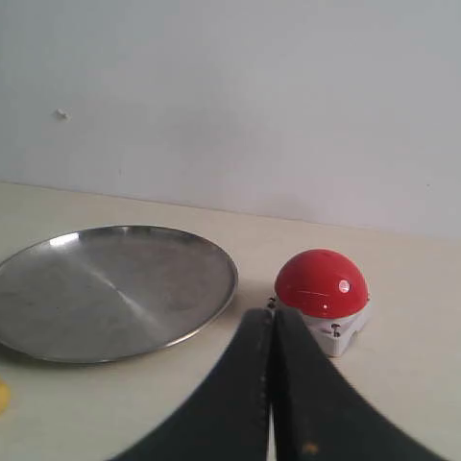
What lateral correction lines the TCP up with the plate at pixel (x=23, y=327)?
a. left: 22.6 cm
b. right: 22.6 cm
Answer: a
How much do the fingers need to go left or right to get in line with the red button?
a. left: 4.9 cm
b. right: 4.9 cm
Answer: b
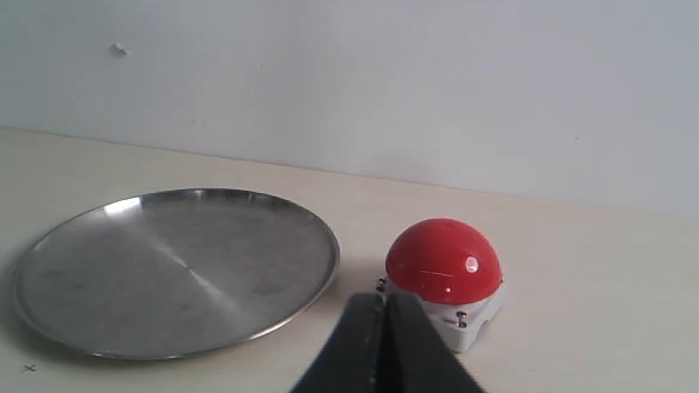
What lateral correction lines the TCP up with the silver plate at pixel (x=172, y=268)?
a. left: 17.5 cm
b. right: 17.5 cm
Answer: a
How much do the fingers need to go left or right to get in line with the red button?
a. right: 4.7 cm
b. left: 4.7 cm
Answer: a
